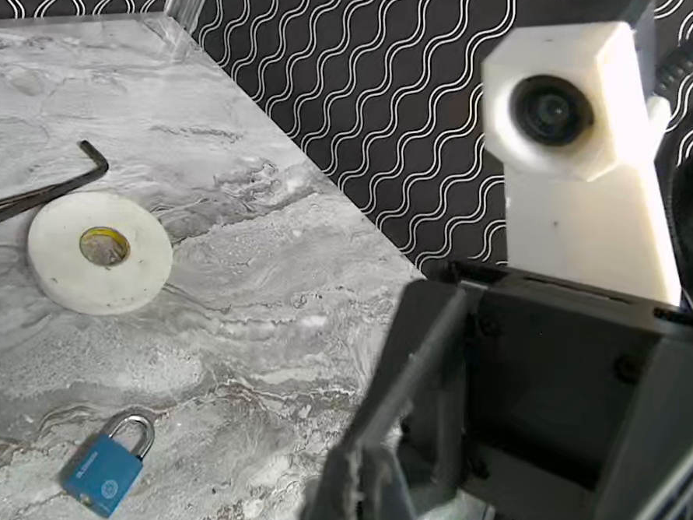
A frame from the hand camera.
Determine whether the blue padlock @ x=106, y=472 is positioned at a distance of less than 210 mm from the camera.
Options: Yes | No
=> No
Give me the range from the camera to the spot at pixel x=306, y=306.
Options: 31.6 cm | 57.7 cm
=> 57.7 cm
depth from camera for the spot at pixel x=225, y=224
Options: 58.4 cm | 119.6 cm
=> 58.4 cm
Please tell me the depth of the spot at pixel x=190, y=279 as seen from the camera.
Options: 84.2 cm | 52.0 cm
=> 52.0 cm
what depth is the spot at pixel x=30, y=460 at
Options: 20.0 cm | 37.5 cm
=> 37.5 cm
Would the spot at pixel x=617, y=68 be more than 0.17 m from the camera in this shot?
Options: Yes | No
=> No
